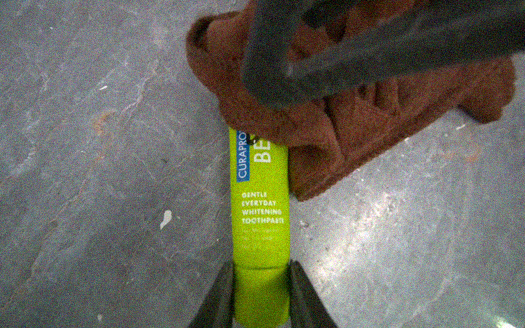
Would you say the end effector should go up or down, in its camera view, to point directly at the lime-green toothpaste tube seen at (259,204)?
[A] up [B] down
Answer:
[A]
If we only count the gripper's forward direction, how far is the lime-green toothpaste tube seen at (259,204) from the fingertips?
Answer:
1.0 cm
